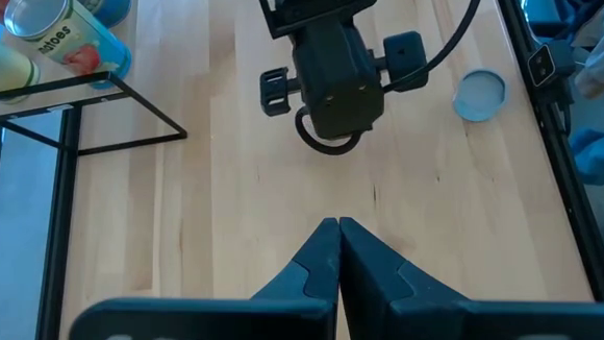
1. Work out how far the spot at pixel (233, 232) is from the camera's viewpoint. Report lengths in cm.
48.7 cm
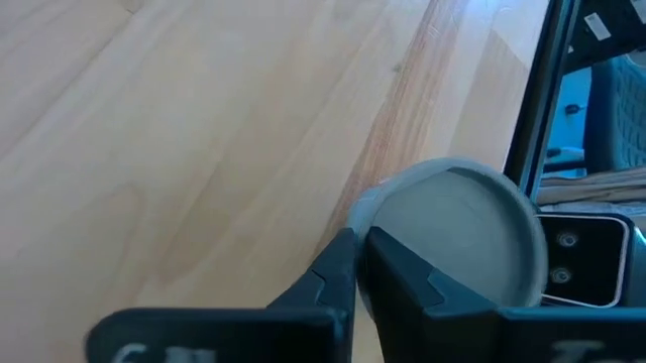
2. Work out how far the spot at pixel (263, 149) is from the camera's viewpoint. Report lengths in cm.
12.5 cm
